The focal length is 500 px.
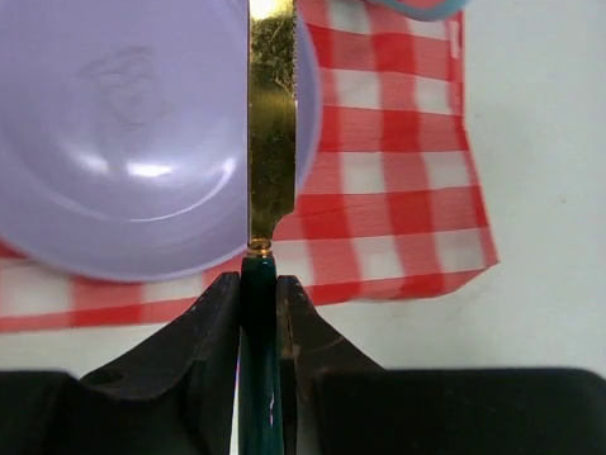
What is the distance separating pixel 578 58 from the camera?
0.473m

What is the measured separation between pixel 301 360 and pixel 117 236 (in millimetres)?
186

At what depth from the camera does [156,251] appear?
248mm

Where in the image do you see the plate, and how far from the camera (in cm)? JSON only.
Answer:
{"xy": [105, 98], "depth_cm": 24.6}

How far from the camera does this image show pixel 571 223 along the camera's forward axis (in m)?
0.450

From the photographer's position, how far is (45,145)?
231 millimetres

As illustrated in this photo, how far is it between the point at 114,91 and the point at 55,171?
5.1cm

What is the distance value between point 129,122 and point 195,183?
46 mm

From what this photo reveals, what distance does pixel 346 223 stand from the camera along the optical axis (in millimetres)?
308

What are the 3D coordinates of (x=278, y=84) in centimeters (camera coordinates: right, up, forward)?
(-0.7, 3.9, 13.5)

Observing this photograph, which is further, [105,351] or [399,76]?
[399,76]

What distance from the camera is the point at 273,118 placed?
0.446 feet

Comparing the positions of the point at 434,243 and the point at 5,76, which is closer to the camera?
the point at 5,76

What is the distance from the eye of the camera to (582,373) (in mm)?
35

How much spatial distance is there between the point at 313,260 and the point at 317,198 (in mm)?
39

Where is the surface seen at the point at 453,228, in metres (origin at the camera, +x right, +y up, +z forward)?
(0.100, -0.001, 0.335)

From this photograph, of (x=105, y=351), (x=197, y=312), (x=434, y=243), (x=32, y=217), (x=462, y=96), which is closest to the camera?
(x=197, y=312)

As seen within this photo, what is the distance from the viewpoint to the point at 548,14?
452 millimetres
